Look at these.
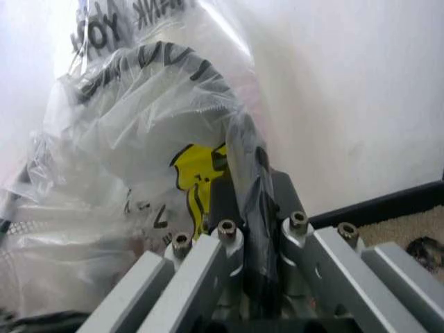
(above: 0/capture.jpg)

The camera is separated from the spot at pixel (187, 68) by 13 centimetres.
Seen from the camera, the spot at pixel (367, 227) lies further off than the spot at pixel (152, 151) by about 37 centimetres.
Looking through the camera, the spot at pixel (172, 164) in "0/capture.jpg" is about 14 centimetres away.
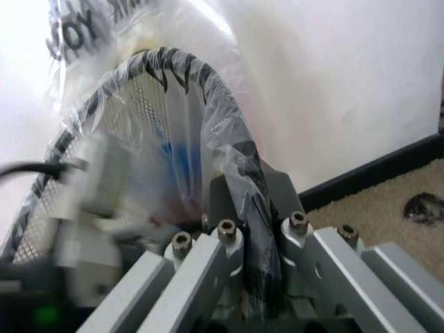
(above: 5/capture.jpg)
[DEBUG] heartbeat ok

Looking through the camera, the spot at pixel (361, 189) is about 51 centimetres away.
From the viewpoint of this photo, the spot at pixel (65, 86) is 36 centimetres away.
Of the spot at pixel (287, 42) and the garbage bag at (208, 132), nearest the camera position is the garbage bag at (208, 132).
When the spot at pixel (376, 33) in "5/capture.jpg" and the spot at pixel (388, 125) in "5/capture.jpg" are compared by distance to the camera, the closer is the spot at pixel (376, 33) in "5/capture.jpg".
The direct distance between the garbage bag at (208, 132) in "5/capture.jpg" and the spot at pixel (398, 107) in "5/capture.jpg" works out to 49 centimetres.
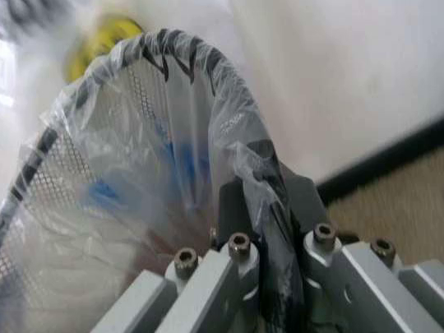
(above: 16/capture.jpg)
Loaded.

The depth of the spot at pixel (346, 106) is 44 centimetres.
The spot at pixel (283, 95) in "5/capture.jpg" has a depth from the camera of 42 centimetres.
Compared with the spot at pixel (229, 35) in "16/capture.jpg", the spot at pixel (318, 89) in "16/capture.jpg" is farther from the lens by 11 centimetres.
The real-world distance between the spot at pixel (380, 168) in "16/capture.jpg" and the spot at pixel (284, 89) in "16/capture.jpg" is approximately 23 centimetres.
